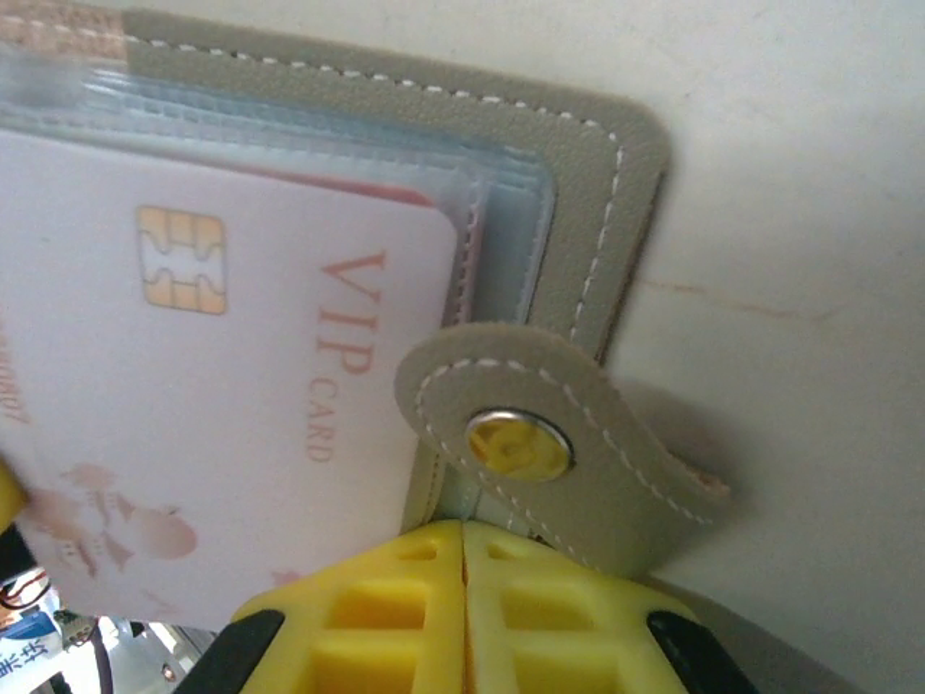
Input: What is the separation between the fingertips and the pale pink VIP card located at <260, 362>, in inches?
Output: Approximately 1.8 inches
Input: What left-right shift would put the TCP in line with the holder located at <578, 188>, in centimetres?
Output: Right: 1.1 centimetres
